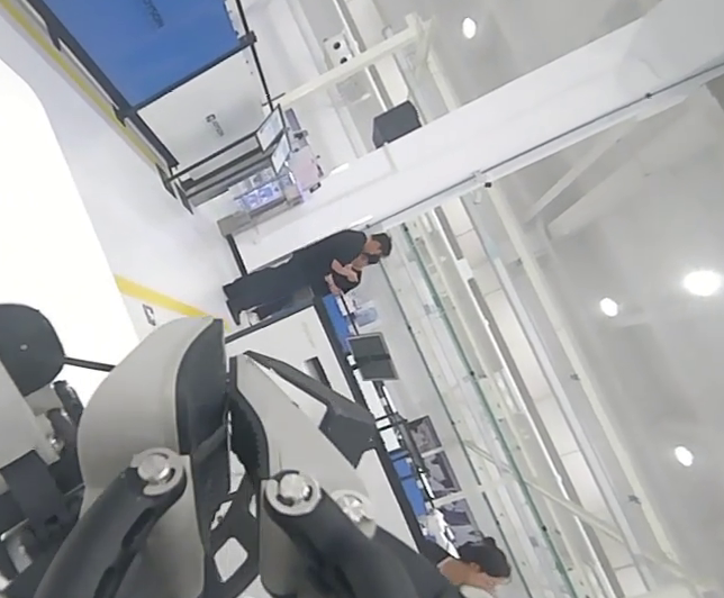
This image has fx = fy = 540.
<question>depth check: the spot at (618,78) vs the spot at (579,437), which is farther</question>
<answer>The spot at (579,437).</answer>
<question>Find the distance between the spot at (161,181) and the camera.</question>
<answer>Approx. 11.4 feet.</answer>
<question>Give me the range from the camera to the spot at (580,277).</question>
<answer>Approx. 15.2 feet.</answer>
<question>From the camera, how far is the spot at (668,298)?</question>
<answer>Approx. 13.1 feet.</answer>
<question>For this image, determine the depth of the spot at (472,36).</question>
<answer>Approx. 15.2 feet.</answer>
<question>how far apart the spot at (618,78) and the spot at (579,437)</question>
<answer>Approx. 9.4 feet.</answer>
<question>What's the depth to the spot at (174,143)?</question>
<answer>Approx. 11.7 feet.</answer>
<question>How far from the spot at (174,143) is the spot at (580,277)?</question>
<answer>Approx. 10.9 feet.</answer>
